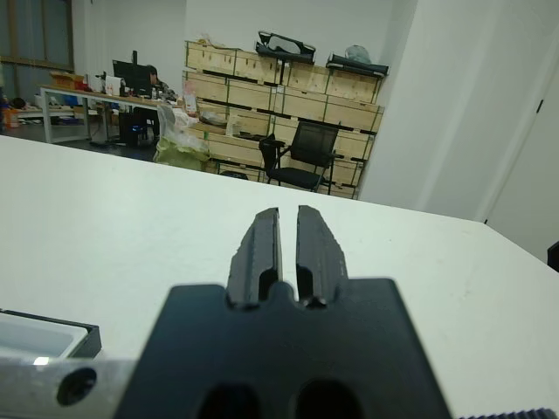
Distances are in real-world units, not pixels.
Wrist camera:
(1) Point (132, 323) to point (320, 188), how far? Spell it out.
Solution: two hundred sixty-one centimetres
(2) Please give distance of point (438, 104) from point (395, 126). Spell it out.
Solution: forty centimetres
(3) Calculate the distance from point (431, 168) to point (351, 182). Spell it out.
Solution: seventy-nine centimetres
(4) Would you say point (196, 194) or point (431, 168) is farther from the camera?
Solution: point (431, 168)
